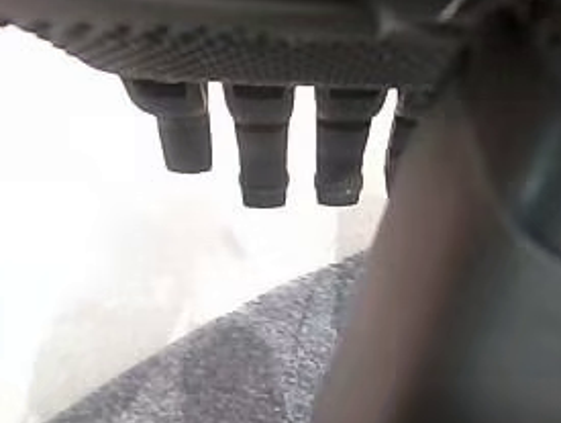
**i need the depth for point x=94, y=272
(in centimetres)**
63 centimeters

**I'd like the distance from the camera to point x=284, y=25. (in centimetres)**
7 centimeters

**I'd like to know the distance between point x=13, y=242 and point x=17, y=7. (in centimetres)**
60 centimeters

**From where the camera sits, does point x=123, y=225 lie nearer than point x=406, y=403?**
no

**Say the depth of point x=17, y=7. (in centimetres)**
8 centimeters

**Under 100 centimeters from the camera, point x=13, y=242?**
yes

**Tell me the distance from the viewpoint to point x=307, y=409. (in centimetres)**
61 centimeters

